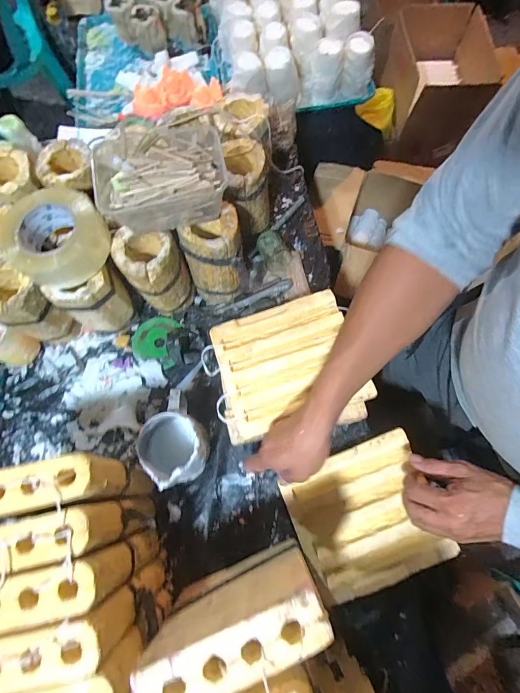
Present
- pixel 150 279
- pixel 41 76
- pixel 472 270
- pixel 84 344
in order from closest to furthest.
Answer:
pixel 472 270
pixel 150 279
pixel 84 344
pixel 41 76

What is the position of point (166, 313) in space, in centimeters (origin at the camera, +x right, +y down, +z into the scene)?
(-16.9, -6.0, 62.9)

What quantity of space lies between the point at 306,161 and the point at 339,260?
0.869 feet

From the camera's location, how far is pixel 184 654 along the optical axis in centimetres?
31.6

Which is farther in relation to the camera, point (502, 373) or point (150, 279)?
point (150, 279)

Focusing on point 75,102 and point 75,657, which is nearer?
point 75,657

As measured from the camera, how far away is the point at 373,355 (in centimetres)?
38.5

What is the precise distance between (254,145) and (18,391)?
0.57 metres

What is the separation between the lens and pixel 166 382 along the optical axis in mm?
595

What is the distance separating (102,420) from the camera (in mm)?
572

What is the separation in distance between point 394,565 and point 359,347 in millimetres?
328

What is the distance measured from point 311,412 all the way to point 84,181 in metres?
0.49

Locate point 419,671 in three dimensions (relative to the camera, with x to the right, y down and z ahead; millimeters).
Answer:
(477, 975, 1040)

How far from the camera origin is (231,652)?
31.7 cm

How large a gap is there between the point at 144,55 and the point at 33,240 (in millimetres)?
694

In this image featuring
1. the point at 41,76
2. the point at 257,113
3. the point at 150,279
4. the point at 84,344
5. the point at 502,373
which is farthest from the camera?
the point at 41,76

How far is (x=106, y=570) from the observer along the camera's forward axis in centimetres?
35.3

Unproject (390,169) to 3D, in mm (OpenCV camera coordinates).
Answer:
(337, -456, 894)

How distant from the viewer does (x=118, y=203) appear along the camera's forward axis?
445 millimetres

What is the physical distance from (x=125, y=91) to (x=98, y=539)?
937mm

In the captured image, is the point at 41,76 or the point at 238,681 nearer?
the point at 238,681

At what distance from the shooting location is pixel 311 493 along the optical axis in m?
0.51

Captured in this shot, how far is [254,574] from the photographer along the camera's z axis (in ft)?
1.40
